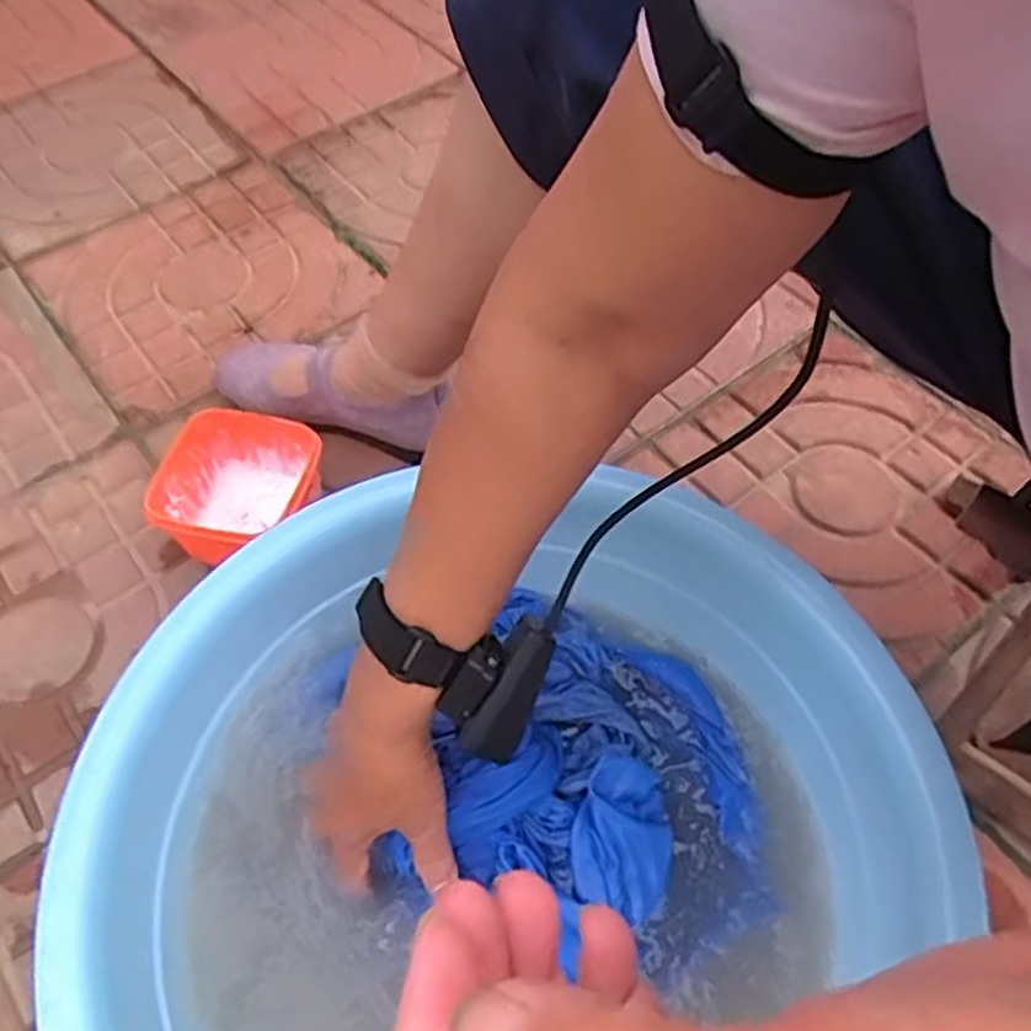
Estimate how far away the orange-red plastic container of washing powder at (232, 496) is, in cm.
66.2
